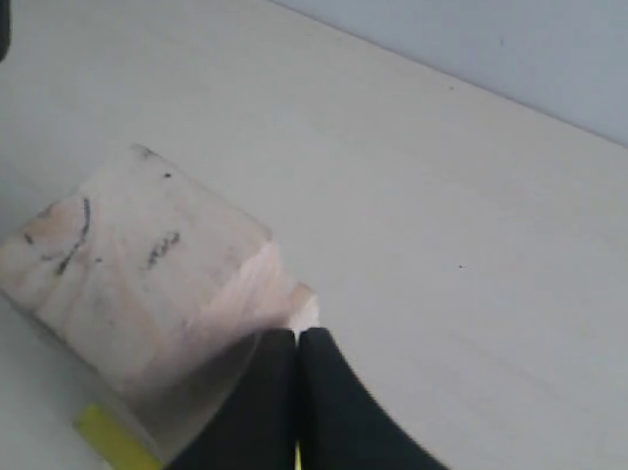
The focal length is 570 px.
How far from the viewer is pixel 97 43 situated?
0.540 meters

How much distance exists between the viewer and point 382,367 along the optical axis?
337 mm

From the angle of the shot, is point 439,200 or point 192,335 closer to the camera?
point 192,335

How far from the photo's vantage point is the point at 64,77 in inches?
20.08

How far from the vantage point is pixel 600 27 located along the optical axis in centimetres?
38.6

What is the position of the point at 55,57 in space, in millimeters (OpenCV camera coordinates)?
(-243, -167, 528)

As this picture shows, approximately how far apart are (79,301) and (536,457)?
10.85 inches

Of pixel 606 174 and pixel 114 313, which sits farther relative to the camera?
pixel 606 174

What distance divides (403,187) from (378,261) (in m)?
0.069

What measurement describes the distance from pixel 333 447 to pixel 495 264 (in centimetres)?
32.3

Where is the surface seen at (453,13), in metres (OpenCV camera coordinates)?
(0.108, -0.172, 0.448)

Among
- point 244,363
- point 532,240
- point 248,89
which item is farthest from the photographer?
point 248,89

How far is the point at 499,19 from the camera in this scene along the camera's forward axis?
1.403 ft

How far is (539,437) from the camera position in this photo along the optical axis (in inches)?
12.26

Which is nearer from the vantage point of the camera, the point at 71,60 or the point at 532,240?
the point at 532,240

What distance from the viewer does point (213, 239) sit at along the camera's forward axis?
108 mm

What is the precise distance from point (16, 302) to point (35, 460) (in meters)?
0.255

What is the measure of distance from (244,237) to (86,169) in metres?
0.374

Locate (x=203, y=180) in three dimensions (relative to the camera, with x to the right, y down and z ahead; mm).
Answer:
(-84, -42, 431)

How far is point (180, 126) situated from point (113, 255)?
38.1 cm

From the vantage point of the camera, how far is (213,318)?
10.4 centimetres

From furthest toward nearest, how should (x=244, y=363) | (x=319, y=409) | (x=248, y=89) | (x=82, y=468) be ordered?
(x=248, y=89) → (x=82, y=468) → (x=244, y=363) → (x=319, y=409)

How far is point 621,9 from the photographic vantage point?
14.60 inches
